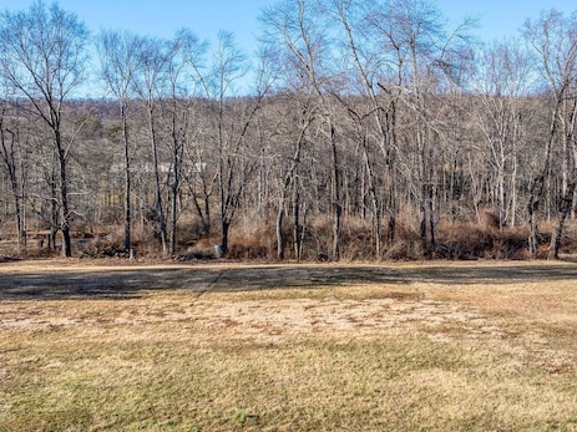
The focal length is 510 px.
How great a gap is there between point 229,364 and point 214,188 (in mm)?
34939

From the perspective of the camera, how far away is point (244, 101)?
1106 inches

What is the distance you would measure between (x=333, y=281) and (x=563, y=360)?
7.75 m

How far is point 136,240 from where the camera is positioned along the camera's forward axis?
28379 millimetres

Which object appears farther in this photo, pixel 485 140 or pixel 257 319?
pixel 485 140

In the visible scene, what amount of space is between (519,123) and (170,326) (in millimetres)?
35861

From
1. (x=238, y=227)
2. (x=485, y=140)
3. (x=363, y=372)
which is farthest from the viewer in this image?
(x=485, y=140)

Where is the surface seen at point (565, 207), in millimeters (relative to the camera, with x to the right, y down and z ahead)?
(11538, -375, 21519)

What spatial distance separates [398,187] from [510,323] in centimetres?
2820

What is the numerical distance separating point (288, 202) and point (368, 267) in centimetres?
1093

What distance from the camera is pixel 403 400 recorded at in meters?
5.56

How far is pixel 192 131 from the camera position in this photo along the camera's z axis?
99.1ft

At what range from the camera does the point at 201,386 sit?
6.06 m

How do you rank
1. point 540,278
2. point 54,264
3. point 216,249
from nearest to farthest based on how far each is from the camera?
1. point 540,278
2. point 54,264
3. point 216,249

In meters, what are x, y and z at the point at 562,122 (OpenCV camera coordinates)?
(13.56, -4.63, 25.36)

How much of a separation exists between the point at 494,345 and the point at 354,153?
2868 centimetres

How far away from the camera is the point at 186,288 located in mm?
13512

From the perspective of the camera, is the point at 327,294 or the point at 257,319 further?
the point at 327,294

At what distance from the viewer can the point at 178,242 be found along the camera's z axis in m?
29.6

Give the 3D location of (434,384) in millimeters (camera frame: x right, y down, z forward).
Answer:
(1695, 1954, 6057)

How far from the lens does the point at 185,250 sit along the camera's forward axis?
87.2ft

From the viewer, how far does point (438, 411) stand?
17.2ft

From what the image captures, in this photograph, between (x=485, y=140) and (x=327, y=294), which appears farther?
(x=485, y=140)
